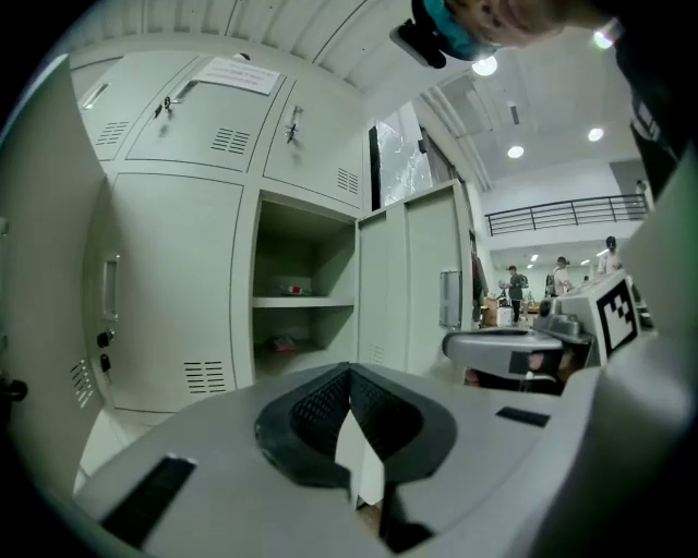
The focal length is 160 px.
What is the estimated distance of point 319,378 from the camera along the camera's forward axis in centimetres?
9.0

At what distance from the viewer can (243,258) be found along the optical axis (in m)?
0.258

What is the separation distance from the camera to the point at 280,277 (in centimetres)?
66.8

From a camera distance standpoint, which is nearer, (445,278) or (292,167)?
(445,278)

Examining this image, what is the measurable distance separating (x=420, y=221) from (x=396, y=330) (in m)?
0.220

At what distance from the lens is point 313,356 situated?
55.3 centimetres

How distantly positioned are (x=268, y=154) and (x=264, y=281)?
47.3 centimetres

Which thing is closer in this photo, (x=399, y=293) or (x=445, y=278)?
(x=445, y=278)

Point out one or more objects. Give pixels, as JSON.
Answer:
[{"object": "door handle", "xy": [109, 289]}]

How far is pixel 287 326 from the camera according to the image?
689 mm

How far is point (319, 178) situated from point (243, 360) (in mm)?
415

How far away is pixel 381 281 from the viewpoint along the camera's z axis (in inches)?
14.33

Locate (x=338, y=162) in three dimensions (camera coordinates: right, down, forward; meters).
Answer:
(-0.022, -0.316, 0.385)

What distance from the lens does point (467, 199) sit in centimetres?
421.8

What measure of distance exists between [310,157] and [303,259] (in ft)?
1.498

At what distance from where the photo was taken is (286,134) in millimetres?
299

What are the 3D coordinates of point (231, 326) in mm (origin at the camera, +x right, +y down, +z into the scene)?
(-196, 78, 241)

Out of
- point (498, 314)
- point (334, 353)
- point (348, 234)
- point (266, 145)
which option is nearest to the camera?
point (266, 145)
